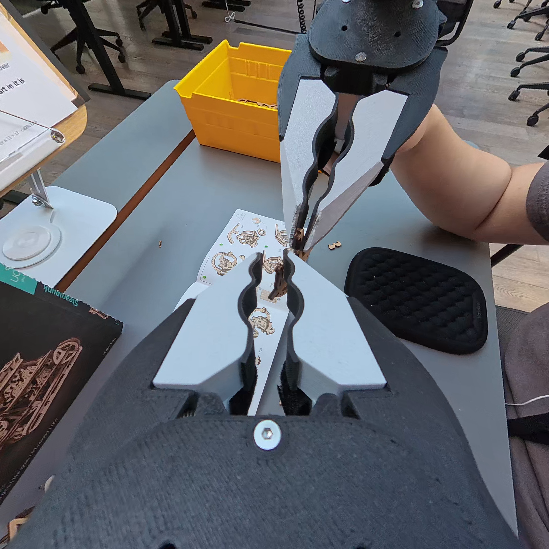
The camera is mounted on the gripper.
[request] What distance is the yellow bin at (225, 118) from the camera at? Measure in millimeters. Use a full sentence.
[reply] Looking through the camera, the yellow bin at (225, 118) is about 403 millimeters away.
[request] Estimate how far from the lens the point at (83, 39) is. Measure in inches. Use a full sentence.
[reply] The estimated depth of the point at (83, 39) from the camera is 82.7 inches.
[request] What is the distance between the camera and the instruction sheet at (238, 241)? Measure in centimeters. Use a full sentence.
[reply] The instruction sheet at (238, 241) has a depth from the camera of 35.8 centimeters.
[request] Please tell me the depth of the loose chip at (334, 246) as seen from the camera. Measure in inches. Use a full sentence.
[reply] The loose chip at (334, 246) lies at roughly 14.4 inches from the camera.
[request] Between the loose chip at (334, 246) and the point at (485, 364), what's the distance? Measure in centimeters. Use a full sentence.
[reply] The distance from the loose chip at (334, 246) to the point at (485, 364) is 24.3 centimeters.
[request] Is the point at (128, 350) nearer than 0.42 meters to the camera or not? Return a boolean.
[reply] True
